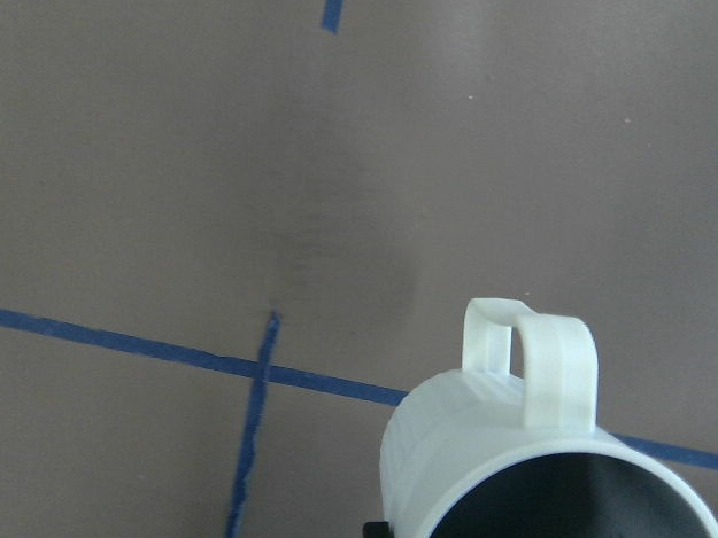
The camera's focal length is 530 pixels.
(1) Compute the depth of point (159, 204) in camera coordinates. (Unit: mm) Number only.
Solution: 313
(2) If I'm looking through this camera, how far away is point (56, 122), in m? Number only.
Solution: 0.310
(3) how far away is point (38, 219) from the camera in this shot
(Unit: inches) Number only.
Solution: 12.2
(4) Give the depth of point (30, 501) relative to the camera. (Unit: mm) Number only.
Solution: 309
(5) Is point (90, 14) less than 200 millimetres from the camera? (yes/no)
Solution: no
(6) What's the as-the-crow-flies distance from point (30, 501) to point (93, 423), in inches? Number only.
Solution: 2.3
